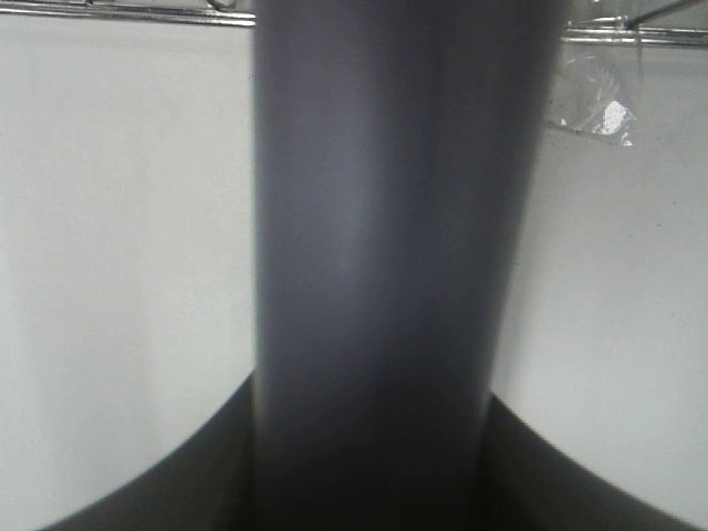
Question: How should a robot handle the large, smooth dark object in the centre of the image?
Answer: The robot should grip it firmly but evenly from both sides, so that it does not slip or twist.

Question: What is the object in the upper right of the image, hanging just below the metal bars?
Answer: It is a piece of clear, crinkled plastic.

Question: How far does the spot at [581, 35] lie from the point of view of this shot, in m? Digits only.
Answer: 0.156

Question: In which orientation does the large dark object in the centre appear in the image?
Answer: It appears upright, running vertically through the image.

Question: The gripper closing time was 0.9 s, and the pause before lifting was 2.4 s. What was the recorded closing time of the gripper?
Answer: The recorded closing time of the gripper was 0.9 s.

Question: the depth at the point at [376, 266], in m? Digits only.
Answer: 0.070

